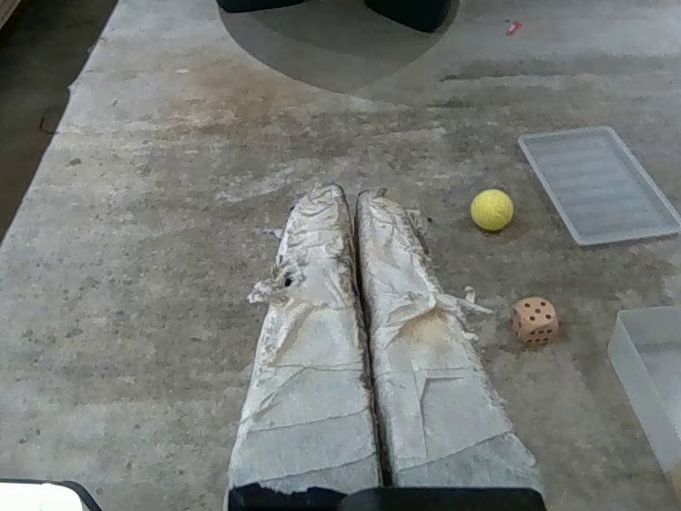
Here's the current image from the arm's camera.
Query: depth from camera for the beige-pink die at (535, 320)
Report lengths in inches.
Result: 32.1 inches, roughly.
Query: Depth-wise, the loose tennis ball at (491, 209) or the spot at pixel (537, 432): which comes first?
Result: The nearer one is the spot at pixel (537, 432).
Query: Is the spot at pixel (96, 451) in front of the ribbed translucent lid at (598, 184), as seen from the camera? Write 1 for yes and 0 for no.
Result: 1
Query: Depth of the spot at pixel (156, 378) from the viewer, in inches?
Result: 31.8 inches.
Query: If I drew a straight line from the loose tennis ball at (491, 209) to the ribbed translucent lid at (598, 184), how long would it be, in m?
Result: Looks like 0.240 metres.
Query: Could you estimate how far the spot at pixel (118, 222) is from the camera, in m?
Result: I'd say 0.999 metres.
